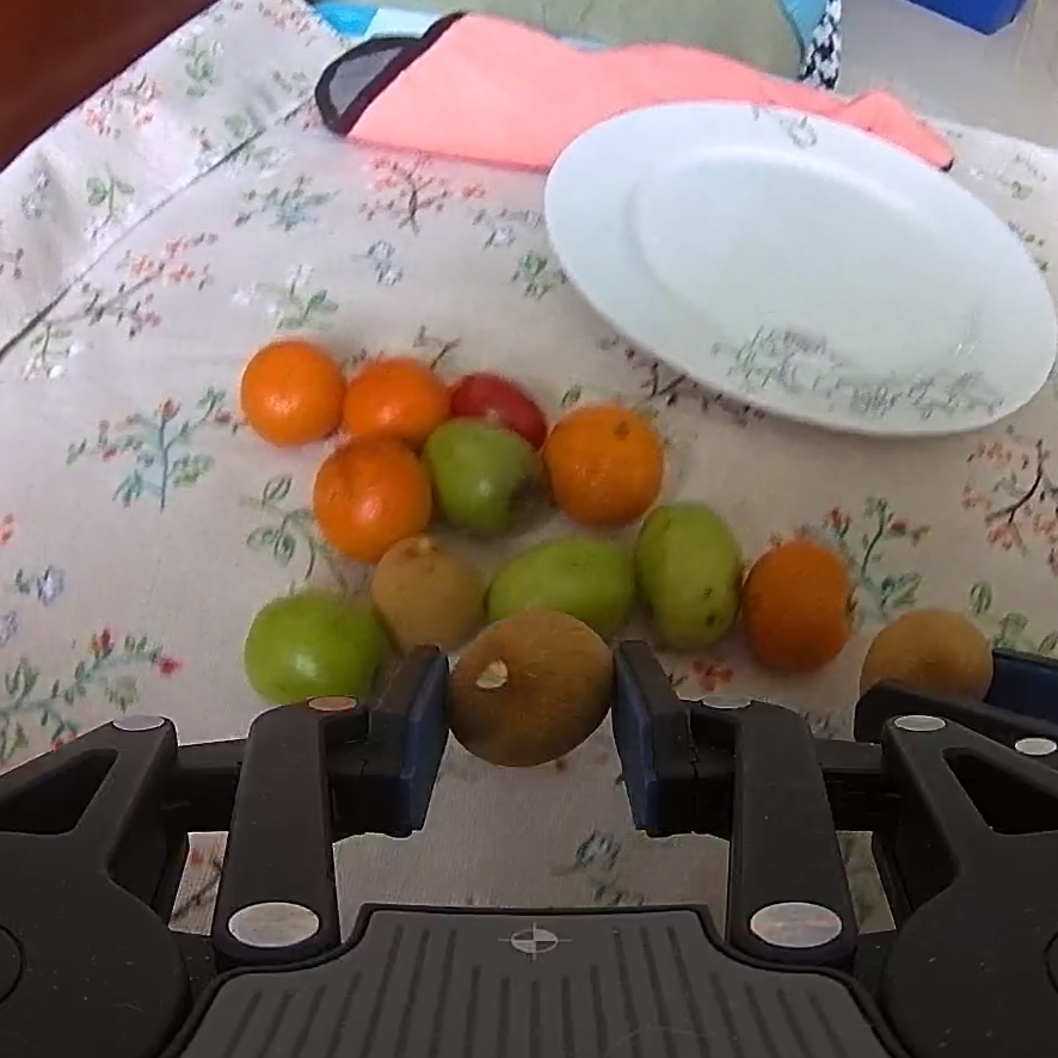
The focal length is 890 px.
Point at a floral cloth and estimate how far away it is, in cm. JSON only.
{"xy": [14, 528], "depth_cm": 22.9}
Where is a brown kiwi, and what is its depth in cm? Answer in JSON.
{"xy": [533, 683], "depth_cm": 13.5}
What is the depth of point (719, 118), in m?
0.378
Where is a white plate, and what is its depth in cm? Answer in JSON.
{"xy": [785, 258], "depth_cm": 32.8}
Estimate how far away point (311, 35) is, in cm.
44.2
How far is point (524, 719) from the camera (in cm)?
13.4
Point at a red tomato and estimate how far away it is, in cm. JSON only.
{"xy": [492, 398], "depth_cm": 25.1}
